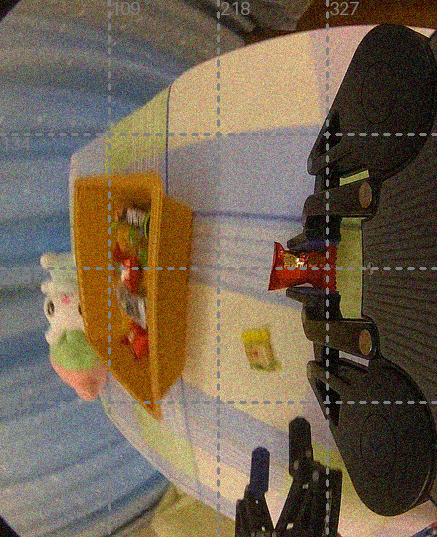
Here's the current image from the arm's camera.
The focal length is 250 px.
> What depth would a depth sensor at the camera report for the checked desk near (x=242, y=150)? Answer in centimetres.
20.5 cm
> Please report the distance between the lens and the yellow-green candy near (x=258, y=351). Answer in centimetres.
22.1 cm
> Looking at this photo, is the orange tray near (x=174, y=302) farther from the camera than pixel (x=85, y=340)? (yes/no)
no
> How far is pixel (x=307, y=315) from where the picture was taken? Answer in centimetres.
9.3 cm
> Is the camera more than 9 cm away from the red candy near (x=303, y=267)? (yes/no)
yes
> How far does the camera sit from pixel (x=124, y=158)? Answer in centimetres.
31.7 cm
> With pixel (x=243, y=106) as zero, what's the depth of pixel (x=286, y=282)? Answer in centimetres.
-5.0 cm
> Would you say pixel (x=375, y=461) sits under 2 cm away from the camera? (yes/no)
no
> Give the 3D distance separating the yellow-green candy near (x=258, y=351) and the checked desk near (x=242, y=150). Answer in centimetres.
18.1 cm
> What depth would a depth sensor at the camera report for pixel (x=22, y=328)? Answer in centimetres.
45.1 cm
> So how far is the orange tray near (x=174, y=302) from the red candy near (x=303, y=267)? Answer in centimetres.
15.7 cm
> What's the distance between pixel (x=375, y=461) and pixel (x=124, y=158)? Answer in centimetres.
39.7 cm
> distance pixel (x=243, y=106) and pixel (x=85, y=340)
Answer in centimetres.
48.4 cm
